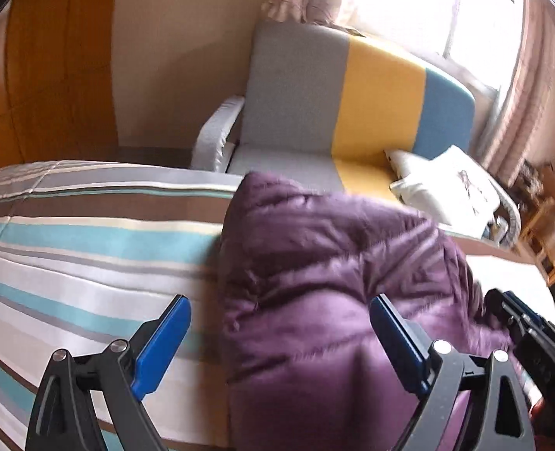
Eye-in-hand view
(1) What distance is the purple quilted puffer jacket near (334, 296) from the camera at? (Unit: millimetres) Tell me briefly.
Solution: I'd say 129 mm.
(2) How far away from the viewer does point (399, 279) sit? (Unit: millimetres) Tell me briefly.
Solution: I'd estimate 137 mm.
